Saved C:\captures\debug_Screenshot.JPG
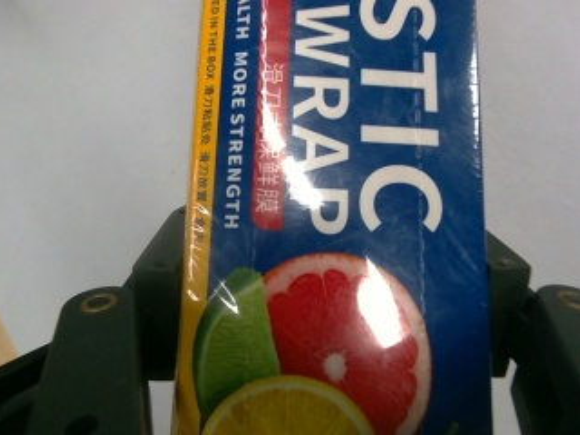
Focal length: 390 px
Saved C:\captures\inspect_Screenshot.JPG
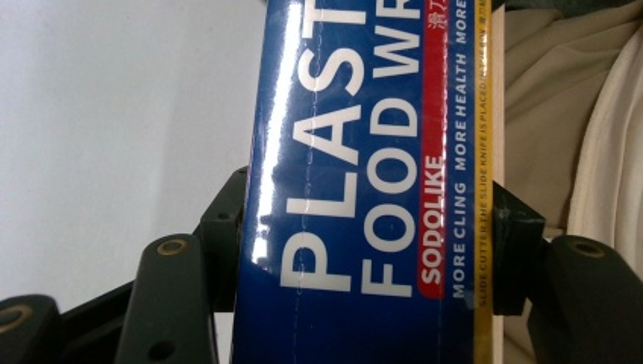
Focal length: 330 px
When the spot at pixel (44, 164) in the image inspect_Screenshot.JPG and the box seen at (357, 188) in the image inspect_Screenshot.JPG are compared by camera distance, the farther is the spot at pixel (44, 164) in the image inspect_Screenshot.JPG.
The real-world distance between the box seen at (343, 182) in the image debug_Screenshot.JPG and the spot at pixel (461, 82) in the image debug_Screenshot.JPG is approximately thirty-one millimetres.
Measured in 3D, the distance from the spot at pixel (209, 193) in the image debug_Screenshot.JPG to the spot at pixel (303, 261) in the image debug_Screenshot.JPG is twenty-two millimetres.
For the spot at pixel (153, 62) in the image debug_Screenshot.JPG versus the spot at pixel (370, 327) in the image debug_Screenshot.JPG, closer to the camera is the spot at pixel (370, 327) in the image debug_Screenshot.JPG.
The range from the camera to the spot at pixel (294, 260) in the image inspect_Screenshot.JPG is sixty-one millimetres.
